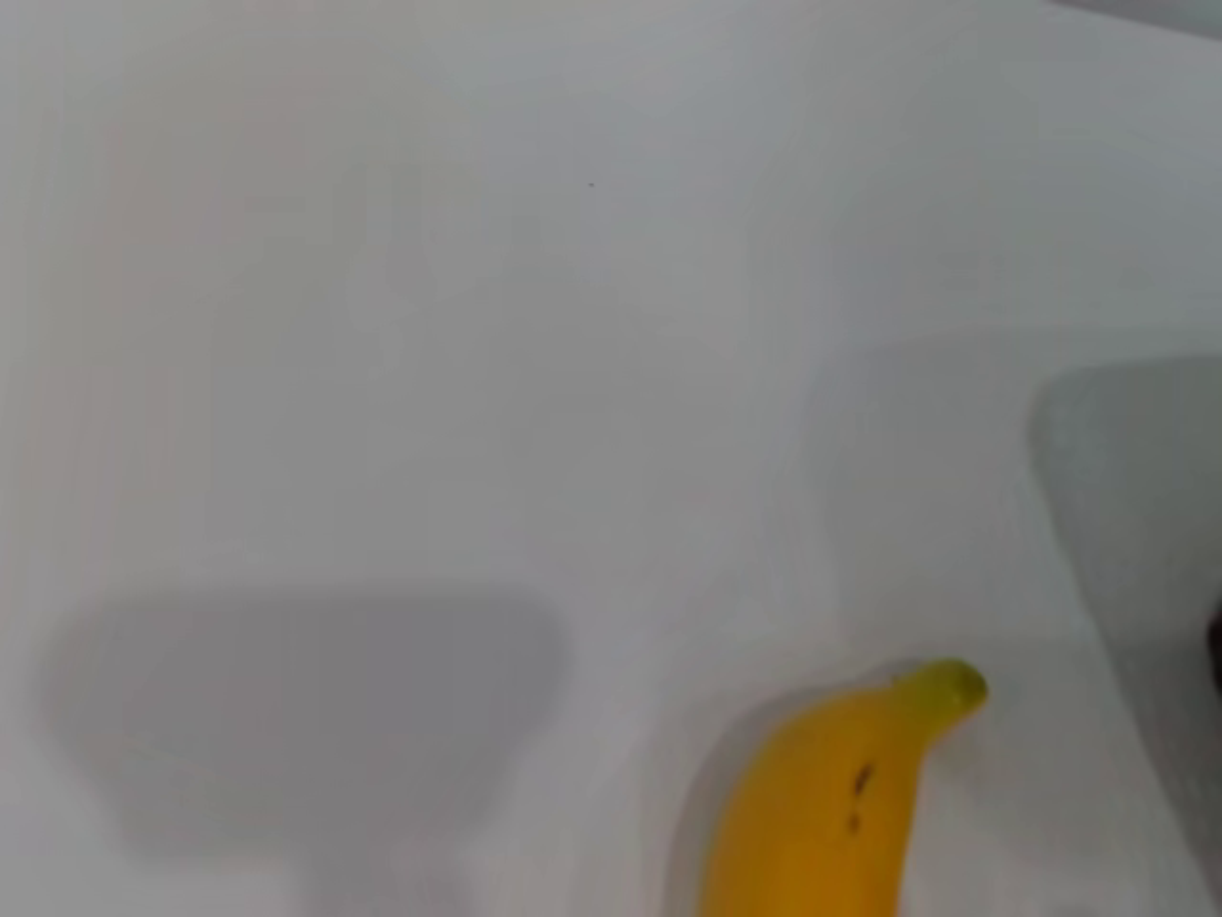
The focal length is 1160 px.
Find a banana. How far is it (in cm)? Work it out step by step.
Position in the image: (816, 816)
Endpoints: (755, 756), (910, 822)
Span in the image = sqrt((910 - 755)^2 + (822 - 756)^2) = 168 px
True span: about 3.2 cm
Distance from the camera = focal length * true span / span in the image = 1160 * 3.2 / 168 = 22.1 cm
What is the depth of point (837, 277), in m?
0.34
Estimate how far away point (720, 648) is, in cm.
27.1
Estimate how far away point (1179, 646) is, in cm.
30.4
